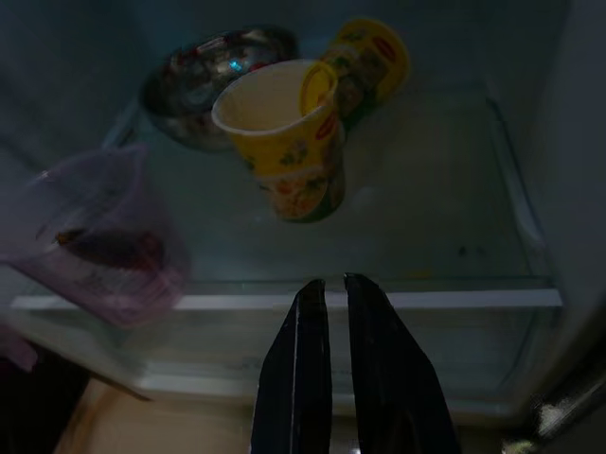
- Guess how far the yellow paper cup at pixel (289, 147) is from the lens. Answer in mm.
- Estimated at 251 millimetres.
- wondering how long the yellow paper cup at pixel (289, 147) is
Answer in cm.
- Around 12.3 centimetres, longest side.
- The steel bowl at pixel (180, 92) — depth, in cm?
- Around 41.7 centimetres.
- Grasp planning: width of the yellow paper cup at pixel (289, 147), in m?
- Somewhere near 0.077 metres.
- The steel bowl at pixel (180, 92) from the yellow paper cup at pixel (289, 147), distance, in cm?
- About 22.8 centimetres apart.
